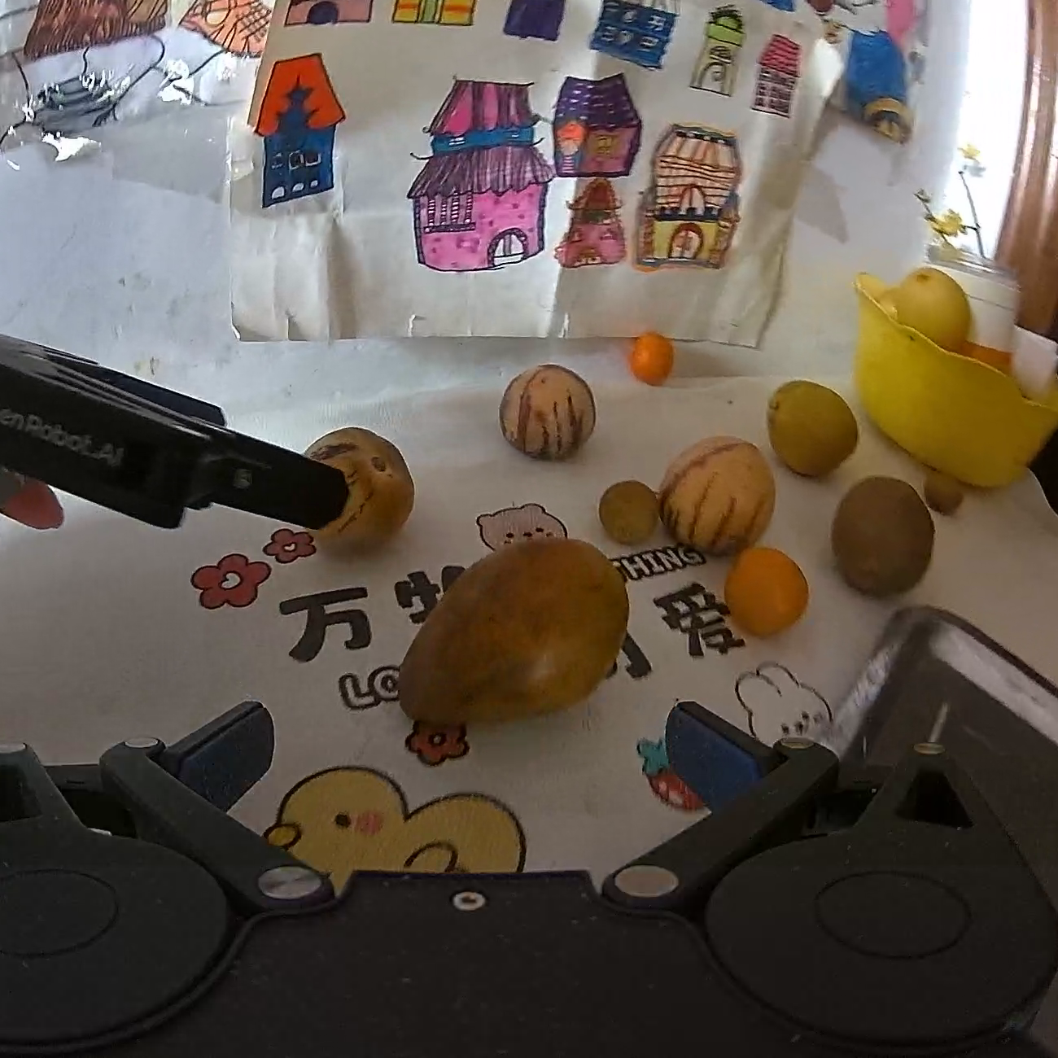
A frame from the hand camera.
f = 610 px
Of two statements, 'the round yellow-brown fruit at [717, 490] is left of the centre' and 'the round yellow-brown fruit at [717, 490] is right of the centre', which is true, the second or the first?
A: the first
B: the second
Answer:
B
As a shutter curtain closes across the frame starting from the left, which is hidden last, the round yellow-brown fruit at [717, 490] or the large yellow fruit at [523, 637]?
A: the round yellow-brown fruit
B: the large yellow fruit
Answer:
A
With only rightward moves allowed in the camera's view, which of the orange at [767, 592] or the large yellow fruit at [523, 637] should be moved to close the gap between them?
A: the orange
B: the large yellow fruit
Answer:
B
